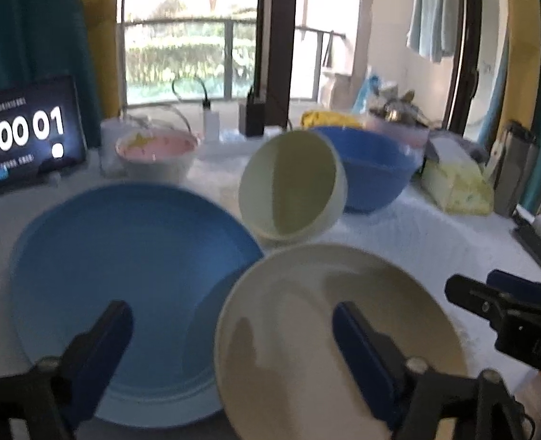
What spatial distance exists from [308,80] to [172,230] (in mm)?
2404

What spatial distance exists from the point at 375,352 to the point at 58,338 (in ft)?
0.596

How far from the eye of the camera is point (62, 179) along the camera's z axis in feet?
1.250

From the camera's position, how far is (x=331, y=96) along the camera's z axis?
2208 mm

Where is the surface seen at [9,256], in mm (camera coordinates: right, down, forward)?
(-289, 39, 228)

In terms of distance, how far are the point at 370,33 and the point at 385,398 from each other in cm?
264.1

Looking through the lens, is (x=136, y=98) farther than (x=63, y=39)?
Yes

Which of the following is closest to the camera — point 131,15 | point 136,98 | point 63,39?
point 63,39

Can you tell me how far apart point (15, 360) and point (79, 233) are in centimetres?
12.2

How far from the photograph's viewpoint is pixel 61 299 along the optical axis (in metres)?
0.159

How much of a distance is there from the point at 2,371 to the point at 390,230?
0.438m

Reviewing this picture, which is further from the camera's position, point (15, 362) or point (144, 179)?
point (144, 179)

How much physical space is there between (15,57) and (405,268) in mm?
689

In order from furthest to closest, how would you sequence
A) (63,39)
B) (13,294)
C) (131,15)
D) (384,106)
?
(131,15), (384,106), (63,39), (13,294)

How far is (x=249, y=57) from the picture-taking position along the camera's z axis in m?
1.949

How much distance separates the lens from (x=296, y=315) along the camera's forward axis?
206mm

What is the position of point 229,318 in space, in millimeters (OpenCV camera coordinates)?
(-24, 60, 170)

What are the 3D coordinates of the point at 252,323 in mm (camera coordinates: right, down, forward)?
(-11, 68, 184)

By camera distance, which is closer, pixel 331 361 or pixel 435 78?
pixel 331 361

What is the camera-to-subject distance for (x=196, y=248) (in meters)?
0.240

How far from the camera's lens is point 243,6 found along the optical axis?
5.571 feet

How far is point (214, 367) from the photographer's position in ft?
0.449

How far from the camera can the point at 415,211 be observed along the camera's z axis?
0.404 meters
